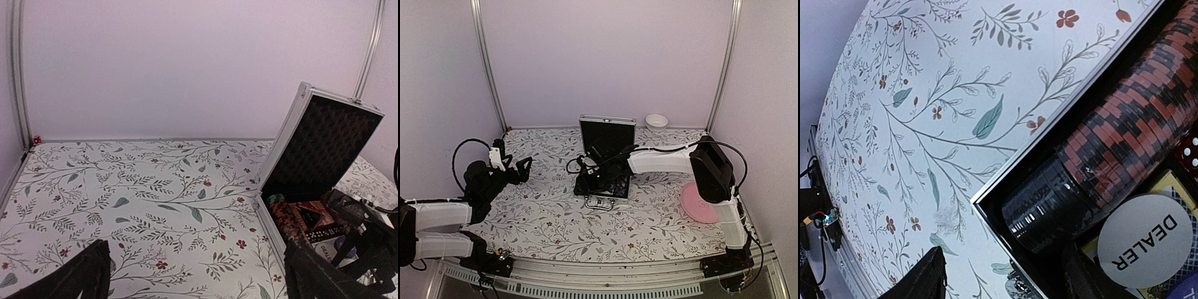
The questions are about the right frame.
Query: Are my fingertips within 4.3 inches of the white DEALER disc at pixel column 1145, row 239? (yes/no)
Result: yes
